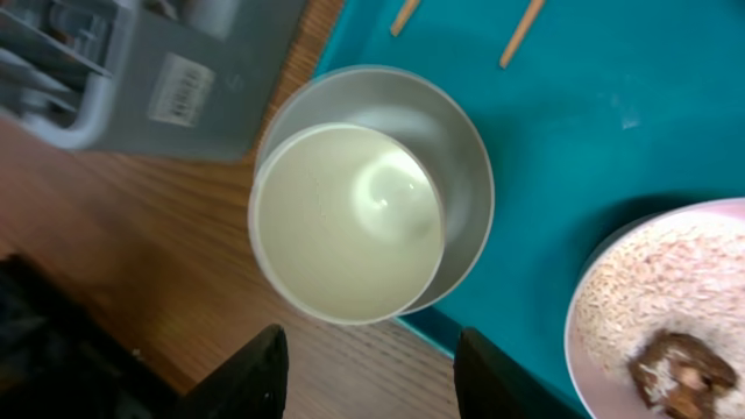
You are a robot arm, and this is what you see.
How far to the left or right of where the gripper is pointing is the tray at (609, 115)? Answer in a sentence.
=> The lateral move that lines the hand up with the tray at (609, 115) is 11.8 cm right.
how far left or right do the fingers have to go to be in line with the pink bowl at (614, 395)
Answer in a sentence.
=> In the left-right direction, the pink bowl at (614, 395) is displaced from the claw by 11.8 cm right.
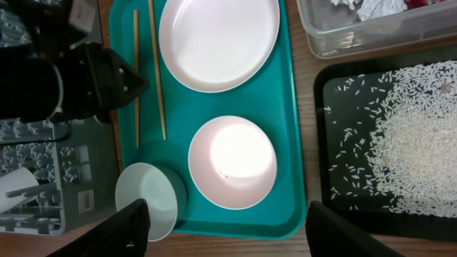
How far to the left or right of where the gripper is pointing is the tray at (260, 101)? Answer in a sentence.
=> The lateral move that lines the hand up with the tray at (260, 101) is 4.7 cm right.
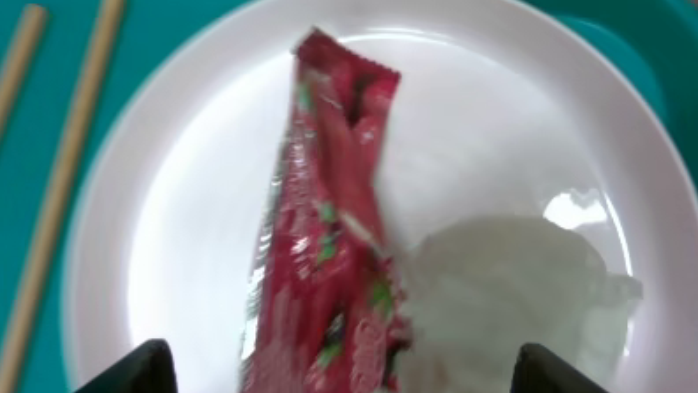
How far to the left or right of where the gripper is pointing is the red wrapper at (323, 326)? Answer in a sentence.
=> The lateral move that lines the hand up with the red wrapper at (323, 326) is 0.5 cm left.
